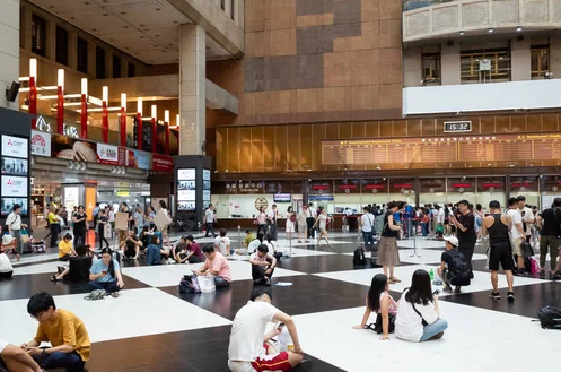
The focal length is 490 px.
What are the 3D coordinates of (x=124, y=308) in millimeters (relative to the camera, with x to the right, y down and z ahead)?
(-2595, 2034, 8142)

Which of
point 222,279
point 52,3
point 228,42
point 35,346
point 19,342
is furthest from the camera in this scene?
point 228,42

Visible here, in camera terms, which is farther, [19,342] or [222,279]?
[222,279]

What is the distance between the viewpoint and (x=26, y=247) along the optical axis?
653 inches

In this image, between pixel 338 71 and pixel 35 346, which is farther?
pixel 338 71

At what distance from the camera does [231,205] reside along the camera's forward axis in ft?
109

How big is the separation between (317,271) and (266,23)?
25.1 meters

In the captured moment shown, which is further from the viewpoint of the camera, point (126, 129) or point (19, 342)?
point (126, 129)

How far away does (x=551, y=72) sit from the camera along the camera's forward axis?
96.6 feet

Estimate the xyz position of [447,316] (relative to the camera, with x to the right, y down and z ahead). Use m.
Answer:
(2.52, 1.96, 7.30)

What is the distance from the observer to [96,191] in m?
34.4

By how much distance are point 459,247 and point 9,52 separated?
14997 mm

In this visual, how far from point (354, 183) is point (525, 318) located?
2482 cm

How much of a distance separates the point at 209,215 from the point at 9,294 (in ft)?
52.3

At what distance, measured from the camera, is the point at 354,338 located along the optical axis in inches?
241

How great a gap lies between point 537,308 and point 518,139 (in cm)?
2451

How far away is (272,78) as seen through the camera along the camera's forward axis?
109ft

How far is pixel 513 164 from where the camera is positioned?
2943 cm

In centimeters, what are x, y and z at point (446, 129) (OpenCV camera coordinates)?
(1030, -350, 3028)

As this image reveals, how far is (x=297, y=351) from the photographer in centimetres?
479

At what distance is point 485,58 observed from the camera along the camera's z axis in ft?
100

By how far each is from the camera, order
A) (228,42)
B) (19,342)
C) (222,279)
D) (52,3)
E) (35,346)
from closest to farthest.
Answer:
(35,346)
(19,342)
(222,279)
(52,3)
(228,42)

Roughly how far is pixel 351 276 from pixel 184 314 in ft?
16.1
